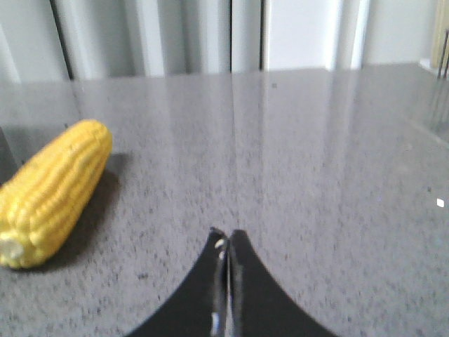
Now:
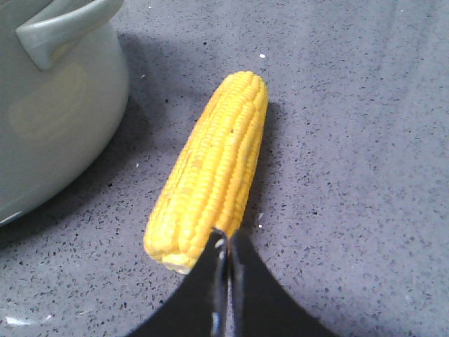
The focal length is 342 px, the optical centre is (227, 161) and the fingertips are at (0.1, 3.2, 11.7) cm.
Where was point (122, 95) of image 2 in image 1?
out of view
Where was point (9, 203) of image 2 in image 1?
out of view
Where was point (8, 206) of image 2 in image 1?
out of view
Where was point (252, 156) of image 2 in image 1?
[90, 170]
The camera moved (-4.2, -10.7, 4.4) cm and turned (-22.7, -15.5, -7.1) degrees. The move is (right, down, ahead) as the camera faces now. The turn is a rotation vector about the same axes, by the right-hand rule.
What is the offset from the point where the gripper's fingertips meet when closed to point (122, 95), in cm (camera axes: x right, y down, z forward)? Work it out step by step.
Match in image 1: out of view, so can't triangulate
Estimated depth ≈ 26.0 cm
Right of the camera = (x − centre x) × depth ÷ focal length = (122 − 227) × 26.0 ÷ 342 = -8.0 cm
Down from the camera = (y − centre y) × depth ÷ focal length = (95 − 161) × 26.0 ÷ 342 = -5.0 cm
From the fingertips = (right, down, depth) − fingertips = (-8.0, -5.0, 26.0) − (0.1, 3.2, 11.7) = (-8.1, -8.2, 14.3) cm
Between the fingers? no
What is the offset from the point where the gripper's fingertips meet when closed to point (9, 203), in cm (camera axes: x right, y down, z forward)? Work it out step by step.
Match in image 1: out of view, so can't triangulate
Estimated depth ≈ 20.5 cm
Right of the camera ≈ -12.9 cm
Down from the camera ≈ 2.5 cm
From the fingertips = (right, down, depth) − fingertips = (-12.9, 2.5, 20.5) − (0.1, 3.2, 11.7) = (-13.0, -0.7, 8.8) cm
Between the fingers? no
